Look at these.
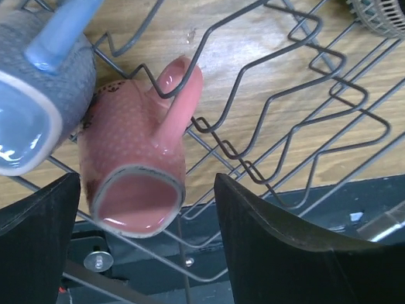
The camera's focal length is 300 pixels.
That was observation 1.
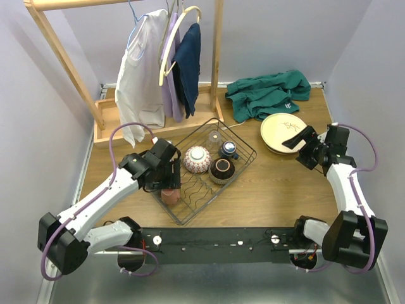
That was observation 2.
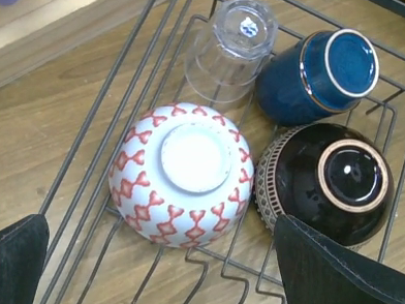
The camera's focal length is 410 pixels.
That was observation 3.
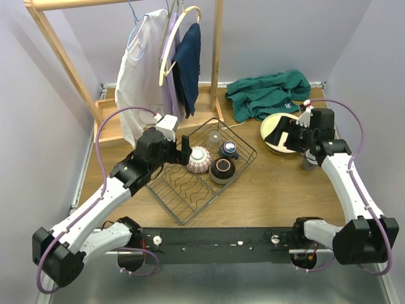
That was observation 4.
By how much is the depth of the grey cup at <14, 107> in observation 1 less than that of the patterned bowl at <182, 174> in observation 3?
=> 15.7 centimeters
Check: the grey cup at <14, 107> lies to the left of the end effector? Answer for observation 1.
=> yes
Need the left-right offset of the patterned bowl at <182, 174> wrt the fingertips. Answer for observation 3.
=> right: 1.0 centimeters
